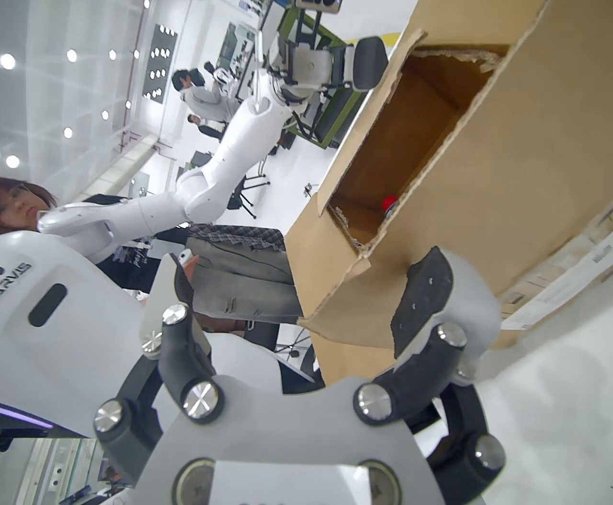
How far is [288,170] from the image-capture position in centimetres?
282.5

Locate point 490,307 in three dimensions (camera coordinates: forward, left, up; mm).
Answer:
(70, -62, -20)

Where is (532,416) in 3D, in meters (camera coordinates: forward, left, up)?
(0.212, -0.250, -0.182)

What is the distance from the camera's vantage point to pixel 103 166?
514.5 cm

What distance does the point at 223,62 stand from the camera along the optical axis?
16.141 ft

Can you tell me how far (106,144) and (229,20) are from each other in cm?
409.5

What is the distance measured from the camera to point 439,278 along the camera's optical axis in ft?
0.265

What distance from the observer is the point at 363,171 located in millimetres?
384

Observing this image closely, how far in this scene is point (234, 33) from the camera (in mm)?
4761

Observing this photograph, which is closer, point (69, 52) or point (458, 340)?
point (458, 340)

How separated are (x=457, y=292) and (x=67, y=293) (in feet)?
1.534

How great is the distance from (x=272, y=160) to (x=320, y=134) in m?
1.929

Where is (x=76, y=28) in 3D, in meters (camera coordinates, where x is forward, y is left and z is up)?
(3.514, 3.968, 3.924)

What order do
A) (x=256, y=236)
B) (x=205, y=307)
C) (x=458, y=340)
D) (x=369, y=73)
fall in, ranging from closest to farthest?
(x=458, y=340), (x=369, y=73), (x=205, y=307), (x=256, y=236)

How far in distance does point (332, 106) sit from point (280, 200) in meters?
1.298

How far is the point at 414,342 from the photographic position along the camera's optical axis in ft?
0.240

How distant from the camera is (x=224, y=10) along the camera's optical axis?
186.67 inches

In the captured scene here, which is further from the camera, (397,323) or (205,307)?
(205,307)

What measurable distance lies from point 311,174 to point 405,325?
2240 millimetres

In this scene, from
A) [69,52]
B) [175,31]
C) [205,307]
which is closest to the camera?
[205,307]

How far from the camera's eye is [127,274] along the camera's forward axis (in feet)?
2.550

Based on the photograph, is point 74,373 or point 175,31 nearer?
point 74,373

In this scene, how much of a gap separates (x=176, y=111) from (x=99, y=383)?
649.3 cm
